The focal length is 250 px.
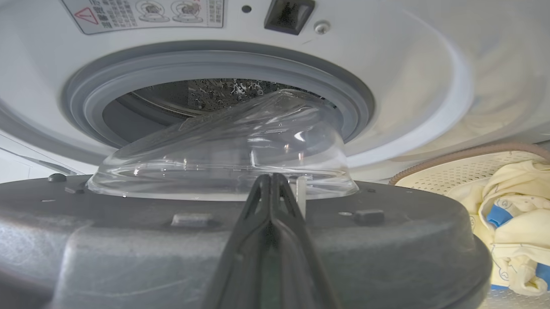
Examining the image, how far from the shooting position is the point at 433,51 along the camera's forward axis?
0.13m

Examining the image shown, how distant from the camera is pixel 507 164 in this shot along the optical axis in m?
0.33

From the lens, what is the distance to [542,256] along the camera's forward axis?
0.978 feet

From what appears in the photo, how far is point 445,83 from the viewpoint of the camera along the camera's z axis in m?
0.16

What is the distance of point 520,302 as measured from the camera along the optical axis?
32.2cm

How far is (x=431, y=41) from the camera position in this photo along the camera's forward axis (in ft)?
0.40

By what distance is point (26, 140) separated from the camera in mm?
236

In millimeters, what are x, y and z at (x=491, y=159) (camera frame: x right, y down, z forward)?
(288, 7, 328)

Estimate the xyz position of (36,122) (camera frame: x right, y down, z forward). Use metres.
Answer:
(-0.221, -0.030, 0.223)

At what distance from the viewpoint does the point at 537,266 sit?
1.026 ft

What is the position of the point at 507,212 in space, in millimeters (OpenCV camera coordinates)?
(332, 84, 351)

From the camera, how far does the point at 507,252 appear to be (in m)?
0.34

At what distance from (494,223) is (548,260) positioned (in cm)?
7.8
